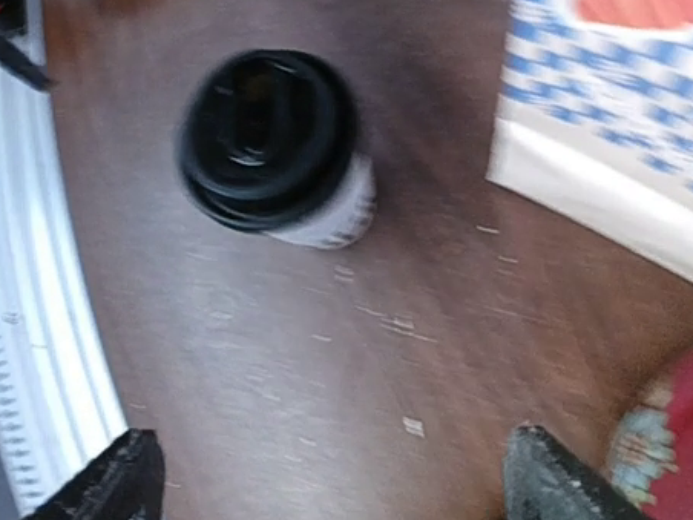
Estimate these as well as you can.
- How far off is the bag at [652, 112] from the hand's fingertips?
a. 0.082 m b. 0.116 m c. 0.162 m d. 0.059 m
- c. 0.162 m
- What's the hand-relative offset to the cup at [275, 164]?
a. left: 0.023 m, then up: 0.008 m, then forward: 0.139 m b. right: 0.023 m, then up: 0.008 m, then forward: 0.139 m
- a. left: 0.023 m, then up: 0.008 m, then forward: 0.139 m
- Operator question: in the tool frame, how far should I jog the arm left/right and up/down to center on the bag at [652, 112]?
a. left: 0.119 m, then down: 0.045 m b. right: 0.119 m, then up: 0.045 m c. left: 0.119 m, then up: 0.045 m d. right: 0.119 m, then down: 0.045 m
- b. right: 0.119 m, then up: 0.045 m
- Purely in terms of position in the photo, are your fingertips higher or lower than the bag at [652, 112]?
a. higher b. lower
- b. lower
